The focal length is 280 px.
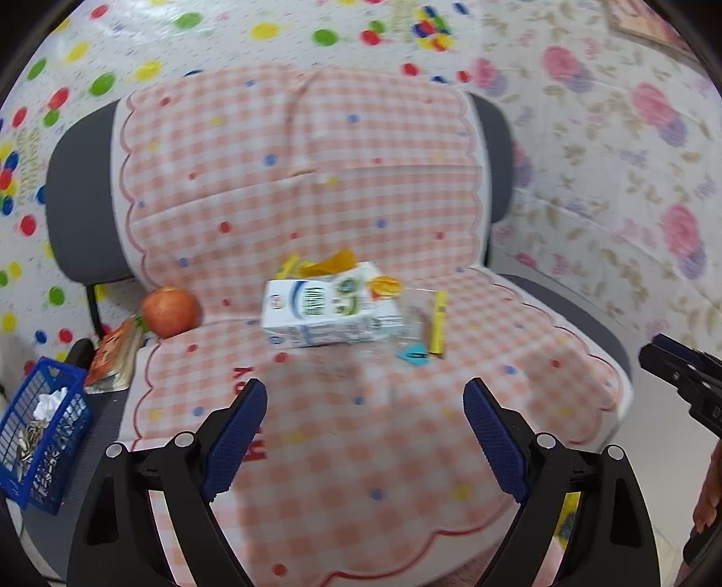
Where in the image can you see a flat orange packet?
[113, 357]

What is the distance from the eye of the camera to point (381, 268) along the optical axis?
44.4cm

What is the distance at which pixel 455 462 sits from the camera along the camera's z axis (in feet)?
0.593

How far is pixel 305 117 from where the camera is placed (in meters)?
0.293

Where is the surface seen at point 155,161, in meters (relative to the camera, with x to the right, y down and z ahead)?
(-0.259, -0.182, 0.239)

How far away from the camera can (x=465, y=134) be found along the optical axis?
385mm

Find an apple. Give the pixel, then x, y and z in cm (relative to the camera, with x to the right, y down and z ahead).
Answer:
(172, 312), at (-24.2, 0.6, 29.3)

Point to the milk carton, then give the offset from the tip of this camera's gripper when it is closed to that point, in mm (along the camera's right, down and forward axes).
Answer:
(330, 307), offset (-32, -35, 140)

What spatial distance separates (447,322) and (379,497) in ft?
0.802

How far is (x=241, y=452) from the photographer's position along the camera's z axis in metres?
0.079

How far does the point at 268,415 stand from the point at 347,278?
159 mm

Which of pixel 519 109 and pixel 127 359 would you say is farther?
pixel 519 109

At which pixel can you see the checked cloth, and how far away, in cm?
(361,452), 18.6 cm

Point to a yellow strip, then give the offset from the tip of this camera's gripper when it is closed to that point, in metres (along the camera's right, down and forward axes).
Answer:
(438, 328), offset (0.083, -0.012, 0.171)

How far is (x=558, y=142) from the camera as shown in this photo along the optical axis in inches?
17.96

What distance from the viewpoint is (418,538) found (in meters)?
0.135

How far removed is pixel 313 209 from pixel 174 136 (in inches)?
8.66

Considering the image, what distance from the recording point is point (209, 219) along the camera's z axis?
0.959ft

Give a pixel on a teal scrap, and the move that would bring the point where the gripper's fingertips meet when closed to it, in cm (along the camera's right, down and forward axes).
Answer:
[413, 353], offset (5.0, 1.1, 14.3)

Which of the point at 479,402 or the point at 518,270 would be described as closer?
the point at 479,402

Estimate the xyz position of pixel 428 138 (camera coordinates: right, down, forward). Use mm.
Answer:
(102, -264, 368)

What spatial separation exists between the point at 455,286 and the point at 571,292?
0.390 m

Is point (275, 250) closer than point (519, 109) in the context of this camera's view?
Yes
